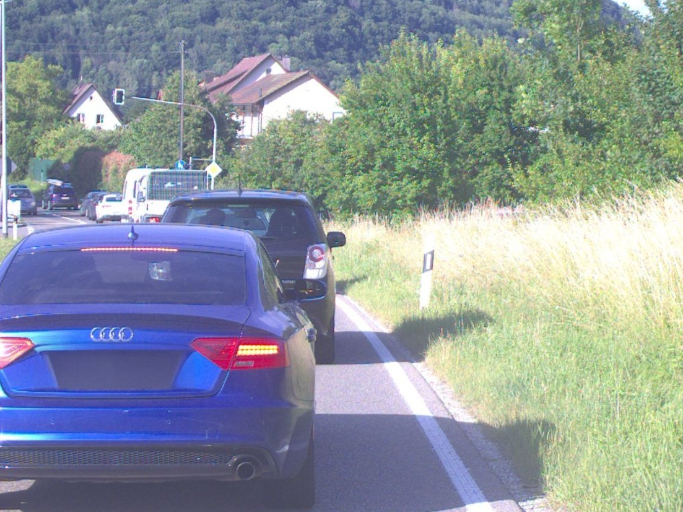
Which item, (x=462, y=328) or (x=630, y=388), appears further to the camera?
(x=462, y=328)

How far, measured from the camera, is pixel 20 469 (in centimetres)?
938

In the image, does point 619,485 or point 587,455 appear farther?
point 587,455

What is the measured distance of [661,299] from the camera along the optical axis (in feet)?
64.5

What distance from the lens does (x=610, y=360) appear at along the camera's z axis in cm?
1703

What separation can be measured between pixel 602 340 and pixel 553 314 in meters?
3.28

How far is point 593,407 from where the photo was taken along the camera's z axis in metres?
13.3

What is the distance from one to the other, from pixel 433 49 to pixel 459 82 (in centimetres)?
147

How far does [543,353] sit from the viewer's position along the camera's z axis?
18.1 meters

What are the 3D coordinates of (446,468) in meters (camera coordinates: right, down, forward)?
(0.59, 1.20, 12.04)

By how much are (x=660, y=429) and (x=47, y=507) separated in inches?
141

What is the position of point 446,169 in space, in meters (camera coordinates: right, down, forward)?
(3.38, -2.75, 67.88)

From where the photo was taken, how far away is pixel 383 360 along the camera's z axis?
65.3 ft

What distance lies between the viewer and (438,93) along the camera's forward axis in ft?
221

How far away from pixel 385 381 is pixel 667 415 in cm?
551

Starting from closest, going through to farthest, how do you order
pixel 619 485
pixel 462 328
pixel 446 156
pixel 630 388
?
pixel 619 485 < pixel 630 388 < pixel 462 328 < pixel 446 156

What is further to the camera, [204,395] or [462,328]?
[462,328]

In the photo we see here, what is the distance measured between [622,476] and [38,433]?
119 inches

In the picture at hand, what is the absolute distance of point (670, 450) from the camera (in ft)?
36.4

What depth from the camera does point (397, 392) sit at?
1692 cm

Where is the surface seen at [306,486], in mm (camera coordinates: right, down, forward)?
(-158, 1054, 9749)

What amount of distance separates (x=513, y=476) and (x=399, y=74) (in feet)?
188

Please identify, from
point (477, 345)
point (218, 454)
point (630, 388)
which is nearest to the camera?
point (218, 454)
